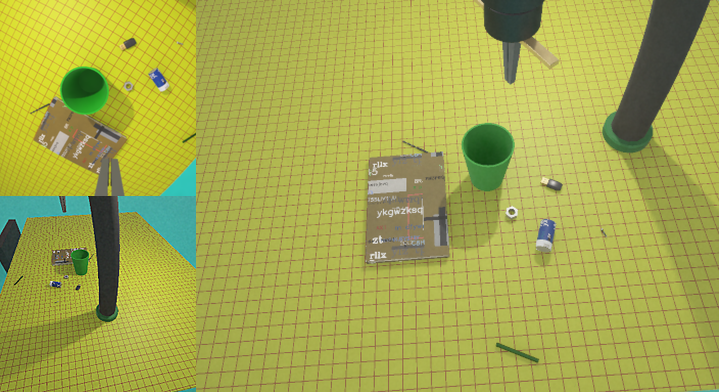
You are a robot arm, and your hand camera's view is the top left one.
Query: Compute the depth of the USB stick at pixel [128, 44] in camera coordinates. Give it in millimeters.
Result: 376 mm
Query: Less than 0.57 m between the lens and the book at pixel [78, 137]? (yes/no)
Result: Yes
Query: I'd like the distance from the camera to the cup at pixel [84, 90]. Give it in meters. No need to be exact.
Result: 0.42 m
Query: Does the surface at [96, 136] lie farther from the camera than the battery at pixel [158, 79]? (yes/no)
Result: Yes
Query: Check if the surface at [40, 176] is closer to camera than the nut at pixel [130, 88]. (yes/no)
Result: No
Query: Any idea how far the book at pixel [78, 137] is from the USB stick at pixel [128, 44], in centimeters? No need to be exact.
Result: 25 cm
